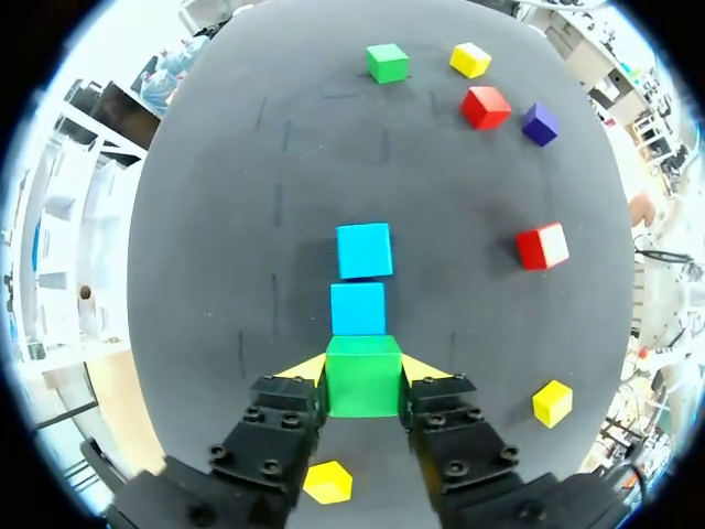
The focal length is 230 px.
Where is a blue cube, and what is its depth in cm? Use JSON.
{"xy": [364, 243], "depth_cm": 13.1}
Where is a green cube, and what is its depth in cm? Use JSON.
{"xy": [390, 72], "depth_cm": 15.4}
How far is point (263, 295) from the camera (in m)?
0.160
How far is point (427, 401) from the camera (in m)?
0.064
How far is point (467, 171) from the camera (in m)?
0.162
